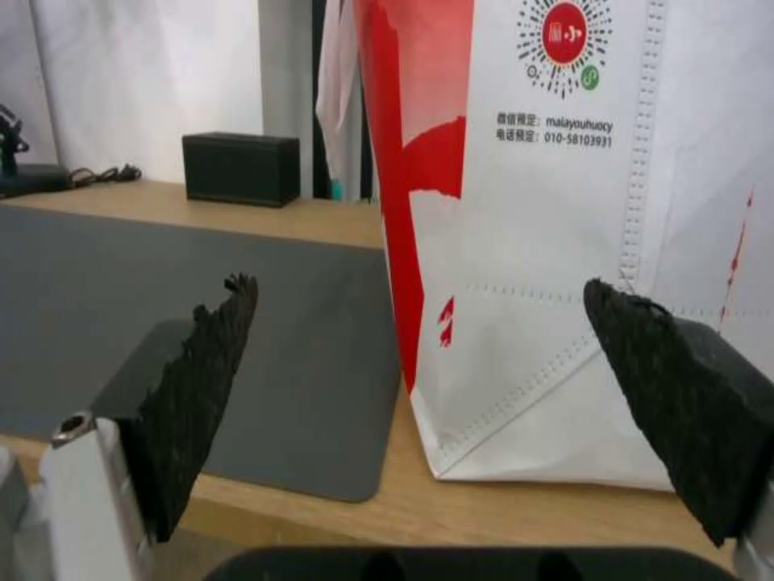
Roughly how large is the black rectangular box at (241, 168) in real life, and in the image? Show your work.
Physical size: about 22.4 cm
Edge pixels: (185, 164), (299, 173)
Apparent size = sqrt((299 - 185)^2 + (173 - 164)^2) = 114 px
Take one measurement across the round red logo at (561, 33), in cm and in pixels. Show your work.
Physical size: about 2.1 cm
Edge pixels: (543, 33), (586, 33)
Apparent size = 586 - 543 = 43 px
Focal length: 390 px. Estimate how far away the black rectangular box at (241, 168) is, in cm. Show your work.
Distance = focal length * physical size / apparent size = 390 * 22.4 / 114 = 76.6 cm
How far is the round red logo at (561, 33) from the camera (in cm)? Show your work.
Distance = focal length * physical size / apparent size = 390 * 2.1 / 43 = 19.0 cm
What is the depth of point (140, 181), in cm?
92.5
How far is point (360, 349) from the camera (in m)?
0.37
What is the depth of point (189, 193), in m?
0.80
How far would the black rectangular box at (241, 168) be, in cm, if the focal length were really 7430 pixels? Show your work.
Distance = focal length * physical size / apparent size = 7430 * 22.4 / 114 = 1459.9 cm
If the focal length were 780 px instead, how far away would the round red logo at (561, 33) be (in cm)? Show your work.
Distance = focal length * physical size / apparent size = 780 * 2.1 / 43 = 38.1 cm
